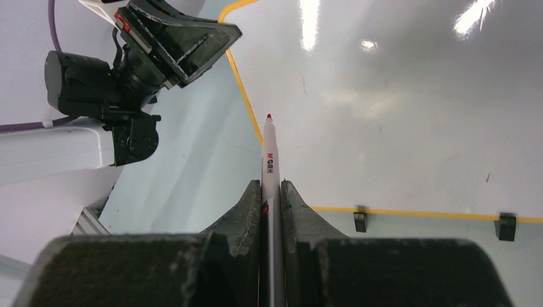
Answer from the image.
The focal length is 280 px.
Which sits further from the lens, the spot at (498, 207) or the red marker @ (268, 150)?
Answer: the spot at (498, 207)
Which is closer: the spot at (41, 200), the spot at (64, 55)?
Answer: the spot at (64, 55)
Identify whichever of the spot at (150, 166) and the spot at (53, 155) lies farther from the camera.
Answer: the spot at (150, 166)
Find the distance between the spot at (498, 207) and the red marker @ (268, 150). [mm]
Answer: 275 millimetres
